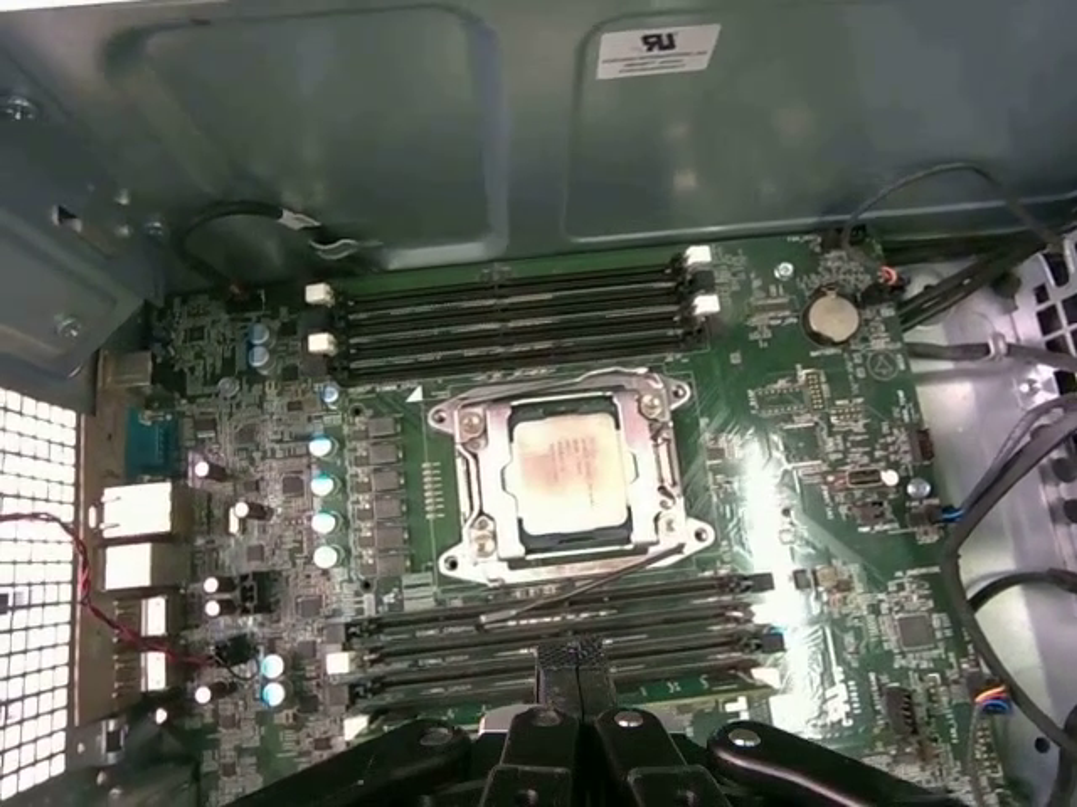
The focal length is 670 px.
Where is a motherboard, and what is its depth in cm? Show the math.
Location: (416, 454)
Edge pixels: (156, 585), (937, 516)
Span in pixels = sqrt((937 - 156)^2 + (585 - 516)^2) = 784 px
True span ≈ 28.0 cm
Distance = focal length * true span / span in pixels = 670 * 28.0 / 784 = 23.9 cm
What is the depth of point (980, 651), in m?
0.238
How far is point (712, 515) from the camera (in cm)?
25.4
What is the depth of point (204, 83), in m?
0.166
